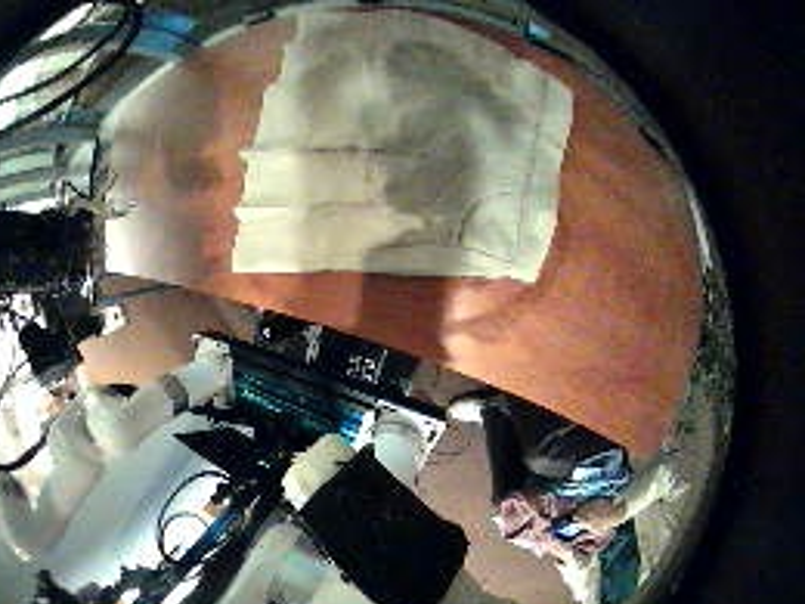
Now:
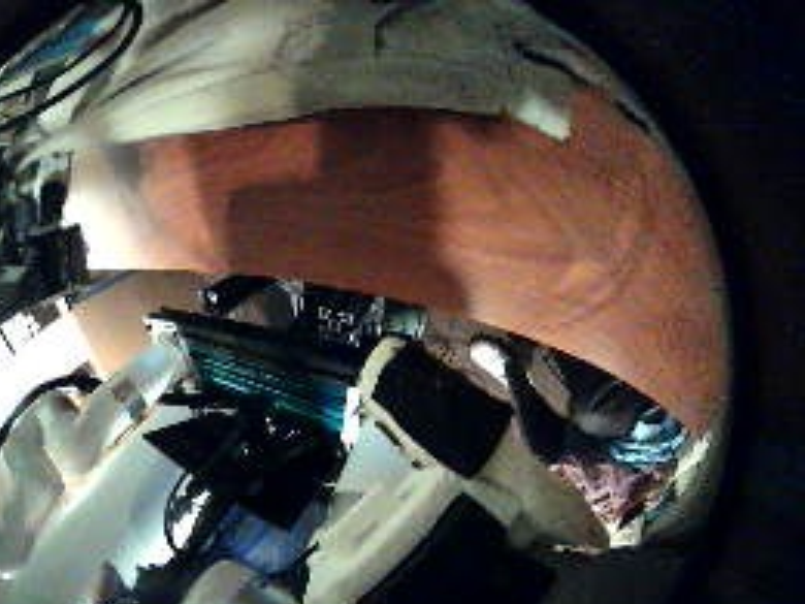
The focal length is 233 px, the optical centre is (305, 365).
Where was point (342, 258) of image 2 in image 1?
[387, 330]
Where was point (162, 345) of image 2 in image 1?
[209, 361]
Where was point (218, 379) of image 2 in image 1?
[252, 395]
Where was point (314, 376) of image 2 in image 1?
[341, 401]
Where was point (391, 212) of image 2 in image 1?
[417, 312]
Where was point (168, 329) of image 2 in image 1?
[218, 348]
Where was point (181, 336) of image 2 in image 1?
[228, 355]
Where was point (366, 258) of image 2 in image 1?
[400, 332]
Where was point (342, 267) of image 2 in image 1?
[385, 334]
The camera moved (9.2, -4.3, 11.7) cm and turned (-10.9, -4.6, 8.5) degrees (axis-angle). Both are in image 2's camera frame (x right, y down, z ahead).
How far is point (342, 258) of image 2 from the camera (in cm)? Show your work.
Same point in image 1: (387, 330)
Lens distortion: small
With the camera's turn undone = (387, 330) rotated by (10.9, 4.6, -8.5) degrees = (404, 266)
Shift in x = 404 - 342 = 62 px
Pixels from centre = 404 - 305 = 99 px
Depth = (focal length · move right - pixels from centre · move ahead) / shift = (233 · 9.2 - 99 · 11.7) / 62 = (2143.6 - 1158.3) / 62 = 985.3 / 62 = 15.9 cm
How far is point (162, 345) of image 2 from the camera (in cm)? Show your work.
Same point in image 1: (209, 361)
Lens distortion: too large to triangulate
Depth ≈ 42.6 cm
